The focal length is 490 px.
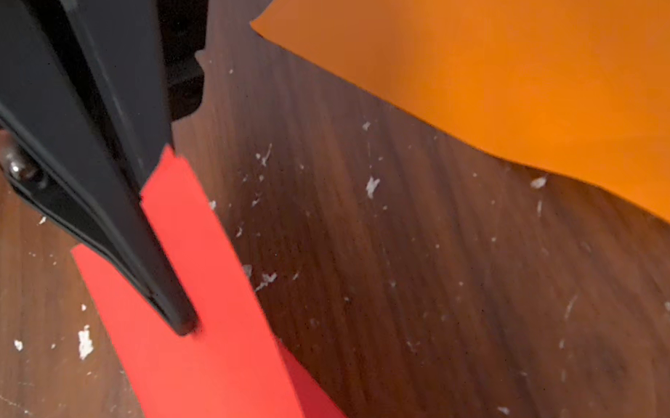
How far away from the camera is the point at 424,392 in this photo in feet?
0.467

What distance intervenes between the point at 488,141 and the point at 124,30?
0.373 ft

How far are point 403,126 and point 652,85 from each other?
0.232 ft

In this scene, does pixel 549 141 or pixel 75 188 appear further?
pixel 549 141

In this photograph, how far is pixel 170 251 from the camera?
0.112 m

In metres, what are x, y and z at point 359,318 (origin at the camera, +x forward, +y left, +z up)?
(0.160, -0.008, -0.034)

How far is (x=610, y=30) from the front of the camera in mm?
173

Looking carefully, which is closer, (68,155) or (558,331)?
(68,155)

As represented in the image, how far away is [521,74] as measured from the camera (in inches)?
6.98

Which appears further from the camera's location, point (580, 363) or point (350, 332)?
point (350, 332)

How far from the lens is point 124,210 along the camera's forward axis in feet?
0.363

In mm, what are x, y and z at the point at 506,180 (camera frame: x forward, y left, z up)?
(163, -52, 7)

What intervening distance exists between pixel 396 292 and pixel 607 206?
61mm

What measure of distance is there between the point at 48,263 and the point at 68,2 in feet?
0.538

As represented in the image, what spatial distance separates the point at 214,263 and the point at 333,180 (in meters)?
0.090

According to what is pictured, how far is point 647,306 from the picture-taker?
134 millimetres

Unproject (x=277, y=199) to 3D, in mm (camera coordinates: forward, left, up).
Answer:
(194, 23, 2)

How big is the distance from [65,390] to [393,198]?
0.525ft

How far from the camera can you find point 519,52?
0.182 meters

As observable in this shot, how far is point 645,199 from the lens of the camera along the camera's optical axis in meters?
0.142

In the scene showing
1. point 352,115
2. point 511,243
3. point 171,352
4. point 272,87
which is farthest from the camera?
point 272,87

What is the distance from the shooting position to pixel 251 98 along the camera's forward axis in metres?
0.224

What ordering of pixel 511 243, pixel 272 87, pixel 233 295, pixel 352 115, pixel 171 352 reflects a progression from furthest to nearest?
1. pixel 272 87
2. pixel 352 115
3. pixel 511 243
4. pixel 171 352
5. pixel 233 295
